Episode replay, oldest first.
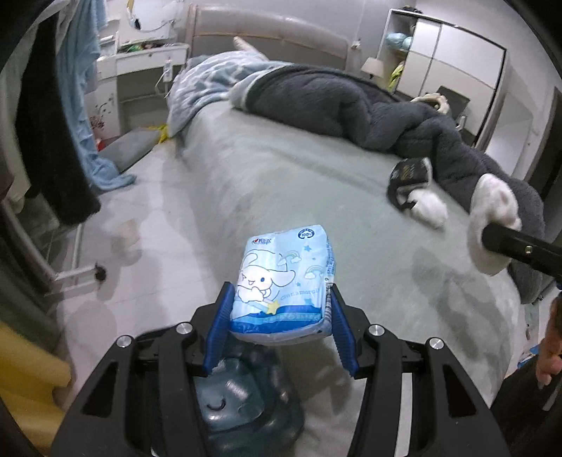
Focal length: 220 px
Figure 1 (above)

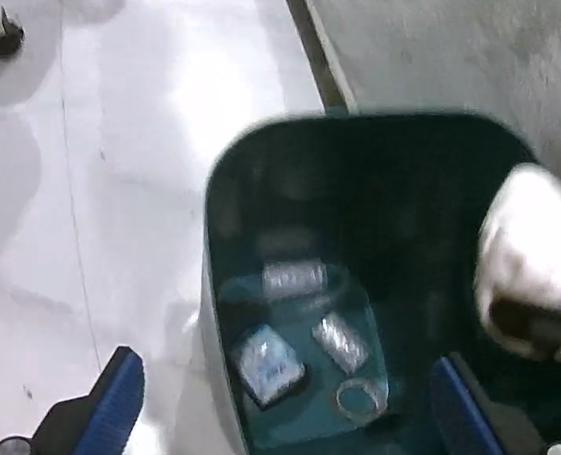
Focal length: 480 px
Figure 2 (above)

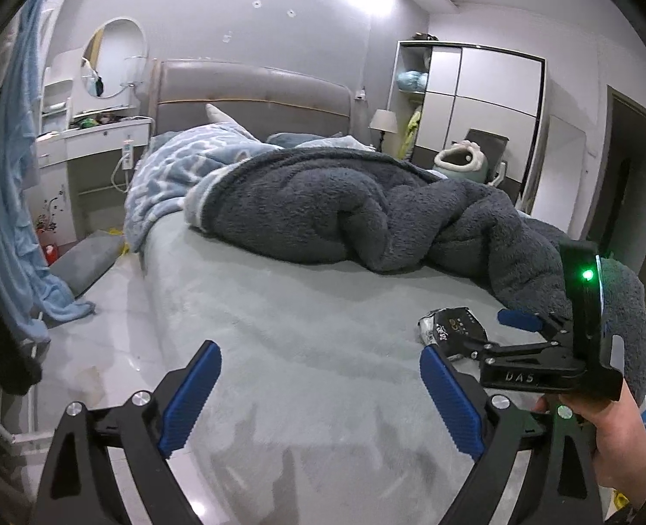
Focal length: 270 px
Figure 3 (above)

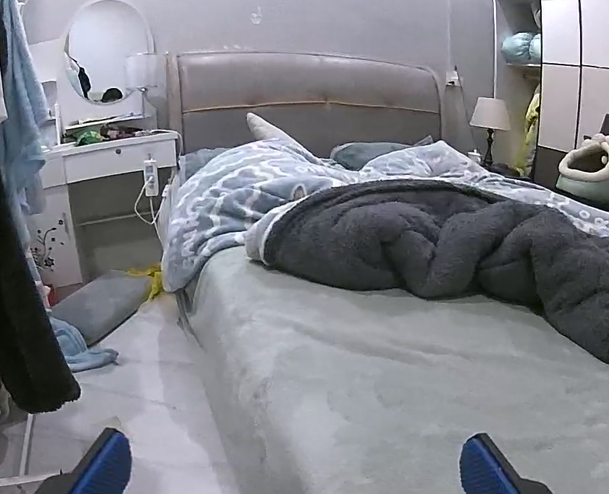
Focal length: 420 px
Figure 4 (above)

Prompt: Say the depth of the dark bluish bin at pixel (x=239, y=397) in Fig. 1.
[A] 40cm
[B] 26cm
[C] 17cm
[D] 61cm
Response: A

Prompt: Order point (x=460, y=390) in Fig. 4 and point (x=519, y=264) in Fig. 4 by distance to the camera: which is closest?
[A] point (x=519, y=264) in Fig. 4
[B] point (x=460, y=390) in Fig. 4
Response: B

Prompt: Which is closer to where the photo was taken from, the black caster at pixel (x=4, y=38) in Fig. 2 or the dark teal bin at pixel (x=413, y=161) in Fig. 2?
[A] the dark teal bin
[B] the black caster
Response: A

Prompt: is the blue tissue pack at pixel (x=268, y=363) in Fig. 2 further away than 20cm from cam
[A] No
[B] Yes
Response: B

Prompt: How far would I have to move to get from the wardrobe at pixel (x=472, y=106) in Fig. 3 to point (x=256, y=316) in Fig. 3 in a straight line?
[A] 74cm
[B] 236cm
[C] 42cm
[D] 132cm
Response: B

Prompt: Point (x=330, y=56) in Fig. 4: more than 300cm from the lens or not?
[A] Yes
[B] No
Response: B

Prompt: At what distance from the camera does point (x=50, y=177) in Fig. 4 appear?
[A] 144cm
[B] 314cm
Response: A

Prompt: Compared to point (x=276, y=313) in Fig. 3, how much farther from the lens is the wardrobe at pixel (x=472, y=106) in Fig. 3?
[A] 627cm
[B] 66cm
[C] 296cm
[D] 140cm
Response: D

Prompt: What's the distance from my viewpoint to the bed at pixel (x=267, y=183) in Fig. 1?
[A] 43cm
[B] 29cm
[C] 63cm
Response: B

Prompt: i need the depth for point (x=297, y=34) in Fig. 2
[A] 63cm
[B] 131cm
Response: A

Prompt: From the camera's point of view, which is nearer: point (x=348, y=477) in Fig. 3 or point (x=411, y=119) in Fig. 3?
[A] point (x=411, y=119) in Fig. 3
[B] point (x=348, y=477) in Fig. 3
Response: B

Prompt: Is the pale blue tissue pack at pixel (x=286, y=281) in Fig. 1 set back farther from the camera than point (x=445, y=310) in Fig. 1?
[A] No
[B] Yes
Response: A

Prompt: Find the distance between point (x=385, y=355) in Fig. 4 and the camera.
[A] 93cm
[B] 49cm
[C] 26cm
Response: B

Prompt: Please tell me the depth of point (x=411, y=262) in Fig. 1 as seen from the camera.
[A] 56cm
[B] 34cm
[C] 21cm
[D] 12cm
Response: C

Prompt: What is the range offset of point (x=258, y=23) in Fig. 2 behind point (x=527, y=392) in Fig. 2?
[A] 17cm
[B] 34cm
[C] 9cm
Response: B

